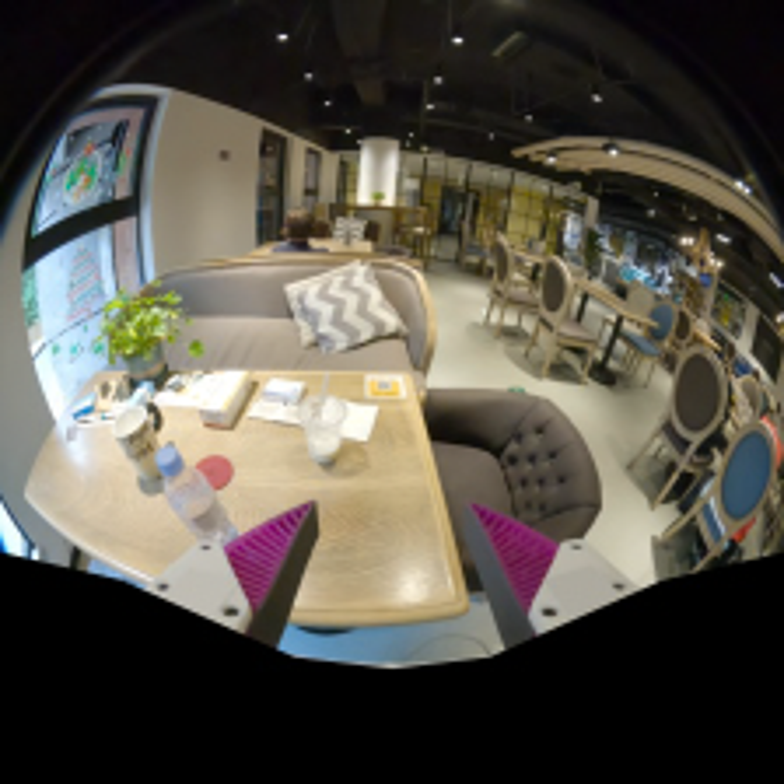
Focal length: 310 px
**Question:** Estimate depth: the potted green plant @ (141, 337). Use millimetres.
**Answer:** Roughly 600 millimetres.

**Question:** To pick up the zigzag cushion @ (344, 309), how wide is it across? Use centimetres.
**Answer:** Roughly 42.8 centimetres.

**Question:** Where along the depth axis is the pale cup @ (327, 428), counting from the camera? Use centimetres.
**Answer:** Roughly 50.4 centimetres.

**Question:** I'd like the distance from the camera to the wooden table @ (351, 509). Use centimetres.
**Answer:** Roughly 48.5 centimetres.

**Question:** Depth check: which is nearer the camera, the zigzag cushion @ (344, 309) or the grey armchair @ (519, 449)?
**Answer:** The grey armchair.

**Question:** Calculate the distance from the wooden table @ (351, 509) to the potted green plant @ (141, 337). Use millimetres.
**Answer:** Roughly 710 millimetres.

